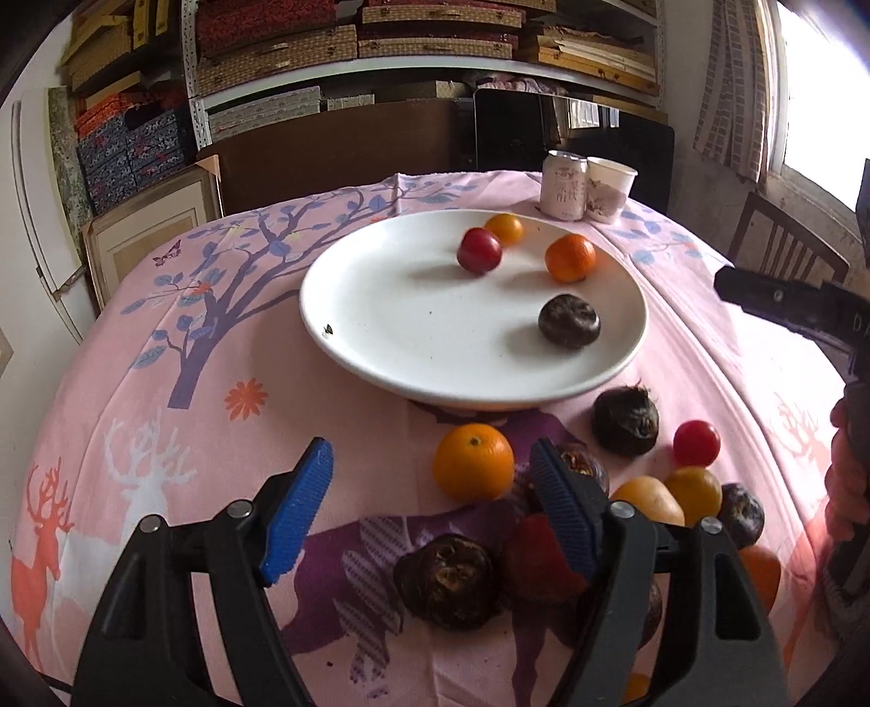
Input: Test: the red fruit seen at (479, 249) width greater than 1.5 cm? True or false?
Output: True
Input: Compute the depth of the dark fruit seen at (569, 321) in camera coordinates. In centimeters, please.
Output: Maybe 19.9 cm.
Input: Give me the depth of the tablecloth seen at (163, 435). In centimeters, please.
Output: About 17.1 cm.
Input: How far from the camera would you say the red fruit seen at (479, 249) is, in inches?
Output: That's 10.5 in.
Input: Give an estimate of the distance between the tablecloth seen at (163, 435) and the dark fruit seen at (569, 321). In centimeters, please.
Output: 28.2 cm or so.
